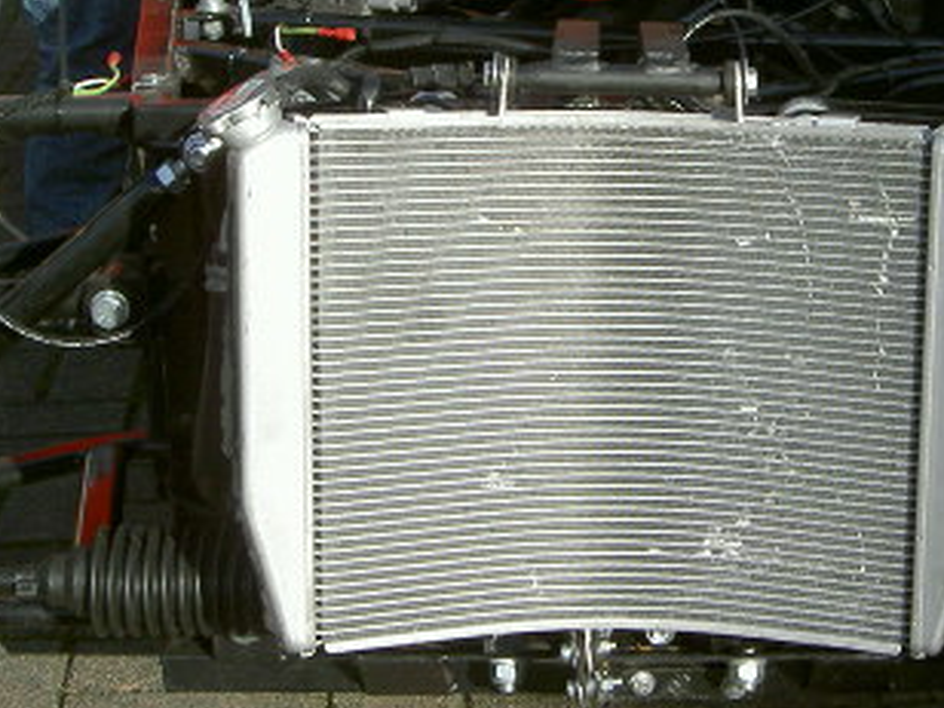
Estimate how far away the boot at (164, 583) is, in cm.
124.5
